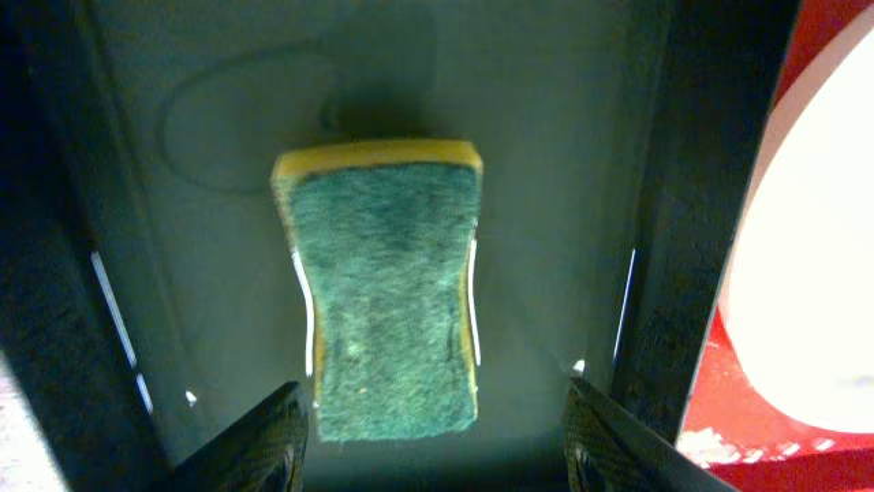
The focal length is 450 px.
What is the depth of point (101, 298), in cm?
13.6
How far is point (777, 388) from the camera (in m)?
0.184
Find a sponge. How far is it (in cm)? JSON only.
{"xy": [377, 198], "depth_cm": 11.5}
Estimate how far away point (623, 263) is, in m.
0.159
